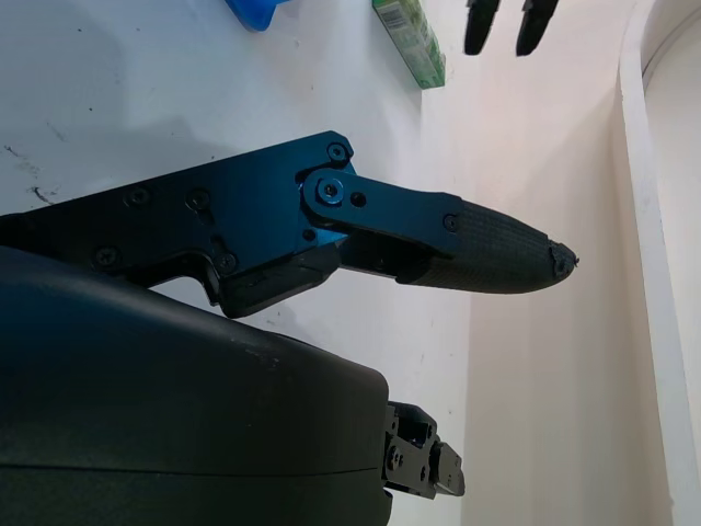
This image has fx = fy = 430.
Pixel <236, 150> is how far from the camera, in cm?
Depth: 20.1 cm.

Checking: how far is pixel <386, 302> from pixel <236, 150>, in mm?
approx 189 mm

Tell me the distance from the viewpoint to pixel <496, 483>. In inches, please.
Close to 21.1 in.

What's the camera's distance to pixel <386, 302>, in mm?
Pixel <386, 302> sits about 351 mm away.

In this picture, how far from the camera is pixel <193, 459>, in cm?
About 5.8 cm.

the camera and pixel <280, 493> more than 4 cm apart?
Yep.

